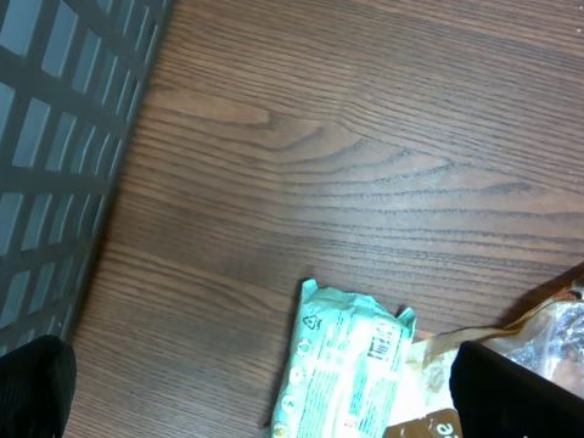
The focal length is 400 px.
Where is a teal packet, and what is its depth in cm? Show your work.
Position in the image: (351, 341)
Edges: (290, 358), (396, 384)
Apparent size = √((396 − 290)² + (384 − 358)²) = 109 px
Actual size ≈ 7.1 cm
Distance from the camera = focal length × actual size ÷ apparent size = 400 × 7.1 ÷ 109 = 26.1 cm
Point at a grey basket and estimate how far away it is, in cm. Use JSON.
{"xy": [7, 79], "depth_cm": 13.0}
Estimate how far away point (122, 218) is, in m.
0.290
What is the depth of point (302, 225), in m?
0.281
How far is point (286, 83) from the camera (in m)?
0.280
